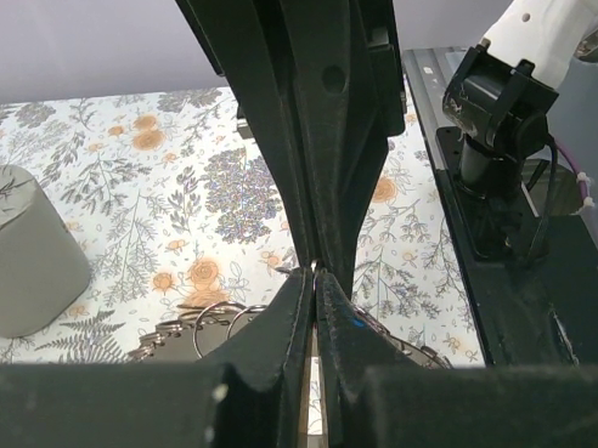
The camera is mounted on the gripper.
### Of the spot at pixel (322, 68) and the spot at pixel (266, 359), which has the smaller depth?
The spot at pixel (322, 68) and the spot at pixel (266, 359) differ in depth, and the closer of them is the spot at pixel (266, 359).

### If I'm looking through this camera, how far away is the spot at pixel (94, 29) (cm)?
Seen from the camera, the spot at pixel (94, 29) lies at a depth of 66.3 cm.

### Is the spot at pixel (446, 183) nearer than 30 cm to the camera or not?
no

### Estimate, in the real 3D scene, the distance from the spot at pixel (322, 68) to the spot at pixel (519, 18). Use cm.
The estimated distance from the spot at pixel (519, 18) to the spot at pixel (322, 68) is 30.5 cm.

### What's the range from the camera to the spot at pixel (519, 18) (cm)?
The camera's distance to the spot at pixel (519, 18) comes out to 37.7 cm.

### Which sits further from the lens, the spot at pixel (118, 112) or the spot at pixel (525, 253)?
For the spot at pixel (525, 253) versus the spot at pixel (118, 112), the deeper object is the spot at pixel (118, 112).

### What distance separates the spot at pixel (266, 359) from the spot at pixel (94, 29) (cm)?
The actual distance between the spot at pixel (266, 359) and the spot at pixel (94, 29) is close to 70.9 cm.

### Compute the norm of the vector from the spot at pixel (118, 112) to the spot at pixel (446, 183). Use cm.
The actual distance between the spot at pixel (118, 112) and the spot at pixel (446, 183) is close to 45.2 cm.

